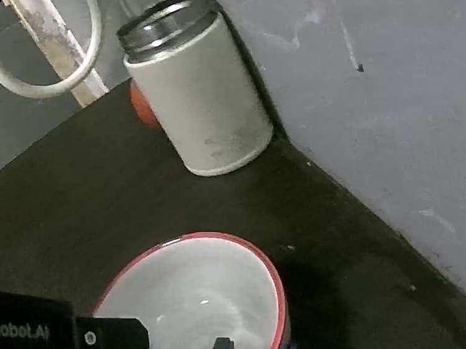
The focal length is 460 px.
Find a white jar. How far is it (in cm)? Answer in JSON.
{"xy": [182, 57], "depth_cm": 24.2}
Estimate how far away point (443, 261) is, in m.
0.190
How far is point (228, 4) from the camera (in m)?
0.236
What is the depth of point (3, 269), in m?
0.333
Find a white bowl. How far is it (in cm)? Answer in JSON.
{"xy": [196, 288], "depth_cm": 18.3}
